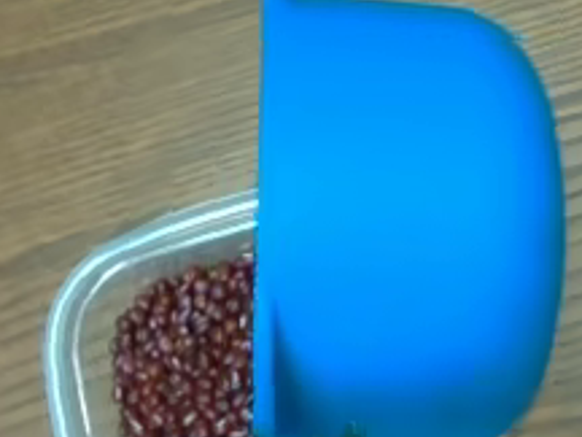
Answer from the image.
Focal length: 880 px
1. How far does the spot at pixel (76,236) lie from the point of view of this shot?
402mm
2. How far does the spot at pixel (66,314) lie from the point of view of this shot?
319mm
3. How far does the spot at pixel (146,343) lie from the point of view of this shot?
342mm
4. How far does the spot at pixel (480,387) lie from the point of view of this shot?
110mm
